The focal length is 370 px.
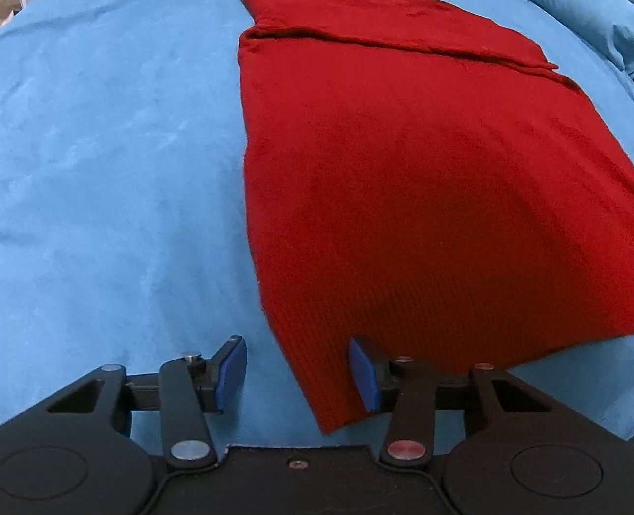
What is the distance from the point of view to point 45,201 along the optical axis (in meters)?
0.172

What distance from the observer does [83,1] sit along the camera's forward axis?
37.6 centimetres

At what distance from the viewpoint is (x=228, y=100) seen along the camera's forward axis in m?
0.235

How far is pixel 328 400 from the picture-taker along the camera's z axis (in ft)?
0.450

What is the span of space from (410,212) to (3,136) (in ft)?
1.023

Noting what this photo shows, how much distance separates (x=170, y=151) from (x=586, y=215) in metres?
0.298

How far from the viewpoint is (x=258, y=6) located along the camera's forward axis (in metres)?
0.349

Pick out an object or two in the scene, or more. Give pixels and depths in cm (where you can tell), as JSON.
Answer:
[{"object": "blue bedsheet", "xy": [72, 157], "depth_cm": 19.3}, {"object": "rolled blue duvet", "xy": [597, 4]}]

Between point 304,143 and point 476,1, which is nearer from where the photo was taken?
point 304,143

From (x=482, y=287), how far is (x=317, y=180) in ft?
0.346

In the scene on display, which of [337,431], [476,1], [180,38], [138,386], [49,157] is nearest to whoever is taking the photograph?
[138,386]

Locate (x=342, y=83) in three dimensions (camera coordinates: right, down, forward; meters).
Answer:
(0.021, -0.135, 0.261)

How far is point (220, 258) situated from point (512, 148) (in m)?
0.227

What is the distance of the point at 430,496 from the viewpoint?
0.049 metres

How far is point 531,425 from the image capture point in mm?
63

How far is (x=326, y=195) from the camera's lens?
0.193m

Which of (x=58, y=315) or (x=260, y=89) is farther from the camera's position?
(x=260, y=89)

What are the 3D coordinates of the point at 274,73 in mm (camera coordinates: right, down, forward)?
(-32, -146, 261)
